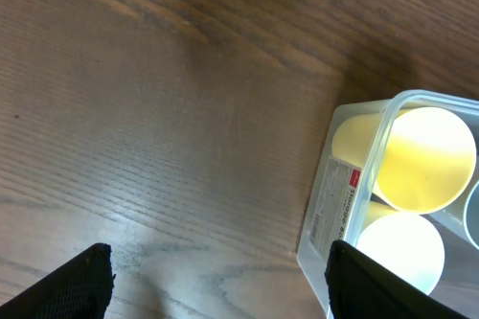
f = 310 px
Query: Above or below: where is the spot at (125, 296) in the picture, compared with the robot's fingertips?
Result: Below
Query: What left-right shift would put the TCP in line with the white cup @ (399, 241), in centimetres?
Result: Right 13.5 centimetres
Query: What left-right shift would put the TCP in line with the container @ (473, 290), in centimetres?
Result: Right 28.9 centimetres
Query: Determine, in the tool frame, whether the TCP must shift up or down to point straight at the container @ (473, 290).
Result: Down
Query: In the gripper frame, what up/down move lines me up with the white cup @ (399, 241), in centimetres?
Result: Down 8.7 centimetres
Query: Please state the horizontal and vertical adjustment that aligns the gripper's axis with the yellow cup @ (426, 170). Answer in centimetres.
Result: Right 16.5 centimetres, down 4.7 centimetres
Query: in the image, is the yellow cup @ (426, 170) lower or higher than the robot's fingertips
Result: Higher
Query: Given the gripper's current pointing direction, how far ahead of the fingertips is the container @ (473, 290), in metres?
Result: 0.168 metres
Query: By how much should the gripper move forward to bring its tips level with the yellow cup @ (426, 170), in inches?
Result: 5.3 inches
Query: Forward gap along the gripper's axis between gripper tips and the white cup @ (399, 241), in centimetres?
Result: 10.0 centimetres
